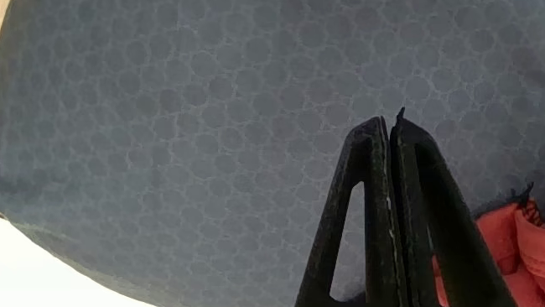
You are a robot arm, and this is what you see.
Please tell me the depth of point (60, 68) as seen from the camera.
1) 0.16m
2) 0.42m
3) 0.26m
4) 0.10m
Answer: 1
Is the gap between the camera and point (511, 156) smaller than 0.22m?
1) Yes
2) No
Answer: 1
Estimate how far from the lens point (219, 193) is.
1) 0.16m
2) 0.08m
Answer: 1
